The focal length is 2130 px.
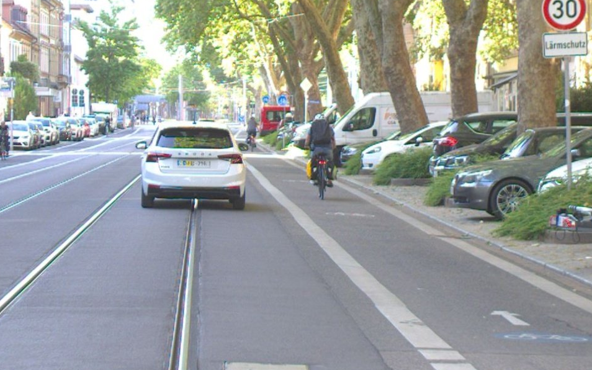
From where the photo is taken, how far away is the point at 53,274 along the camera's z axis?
20004 millimetres

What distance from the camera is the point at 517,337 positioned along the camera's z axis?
15.2m

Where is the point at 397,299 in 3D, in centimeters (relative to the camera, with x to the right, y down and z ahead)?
(86, 96, 1804)

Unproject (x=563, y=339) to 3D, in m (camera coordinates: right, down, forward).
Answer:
(1.92, 1.10, 15.33)

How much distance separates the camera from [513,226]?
28864mm

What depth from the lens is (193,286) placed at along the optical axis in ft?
61.2

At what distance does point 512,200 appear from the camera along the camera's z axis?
32.6m

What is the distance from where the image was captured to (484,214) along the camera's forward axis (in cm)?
3365

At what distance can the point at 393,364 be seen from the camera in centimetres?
1328

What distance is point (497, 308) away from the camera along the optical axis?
1763cm

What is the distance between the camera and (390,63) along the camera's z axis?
235 ft

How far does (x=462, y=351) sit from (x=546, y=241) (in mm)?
12927

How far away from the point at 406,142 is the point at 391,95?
471 inches

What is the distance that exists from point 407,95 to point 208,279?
161 feet

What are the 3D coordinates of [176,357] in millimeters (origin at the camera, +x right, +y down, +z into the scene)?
(-742, 1066, 13230)
